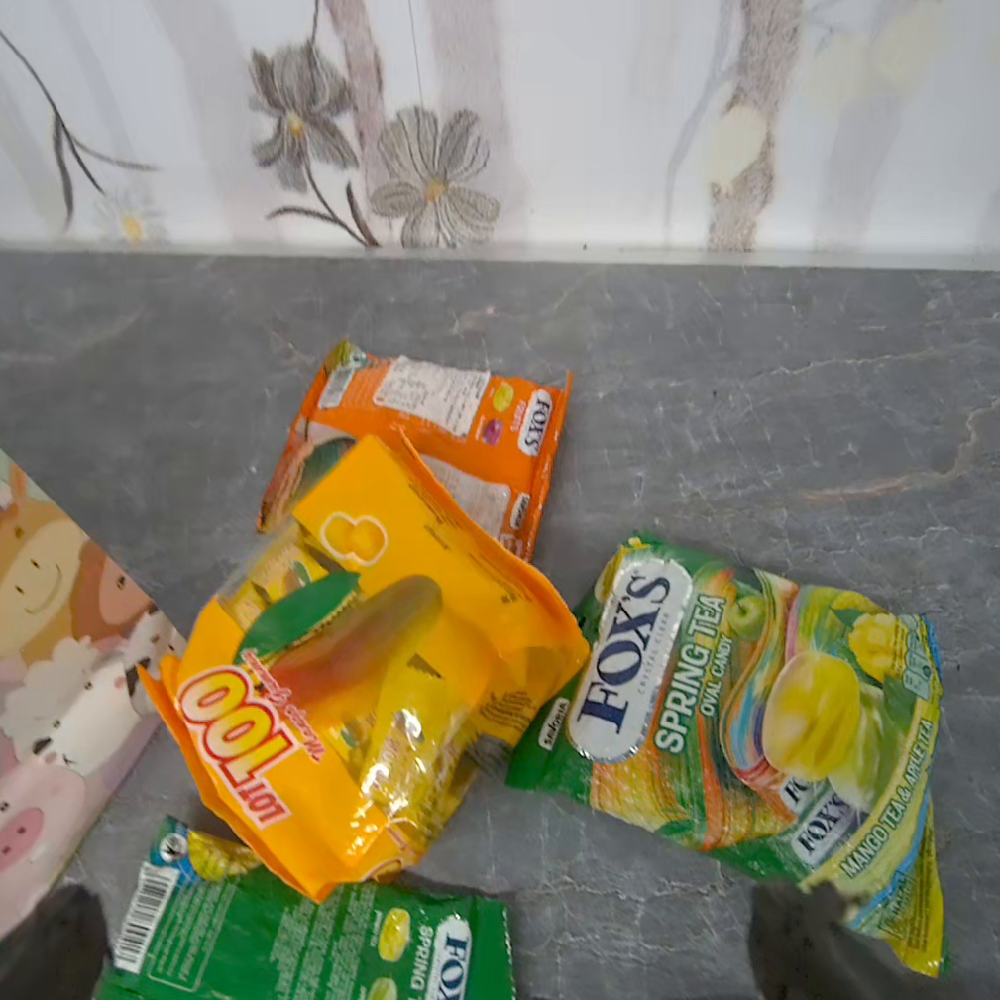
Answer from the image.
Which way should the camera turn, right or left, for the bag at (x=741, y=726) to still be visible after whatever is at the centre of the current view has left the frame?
Right.
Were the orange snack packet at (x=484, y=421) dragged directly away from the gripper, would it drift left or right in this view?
Right.
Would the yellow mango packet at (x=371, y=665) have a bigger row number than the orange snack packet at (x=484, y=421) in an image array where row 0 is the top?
Yes.
